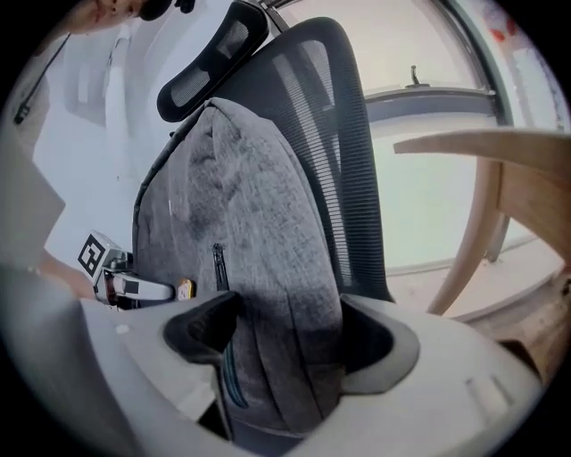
The depth gap between pixel (344, 303) and the farther pixel (202, 175) is 1.7 in.
Pixel (328, 290) and pixel (282, 202) are 2.7 in apart.
Pixel (252, 239) appears at a camera distance of 4.1 in.
In camera coordinates, pixel (286, 234) has a depth of 3.7 in.
The Euclidean distance from pixel (286, 234) to pixel (252, 239) measures 1.2 in.
Between pixel (344, 303) and pixel (311, 260), the distance is 1.6 in.
The z-distance from the camera to pixel (311, 260) is 3.4 in.
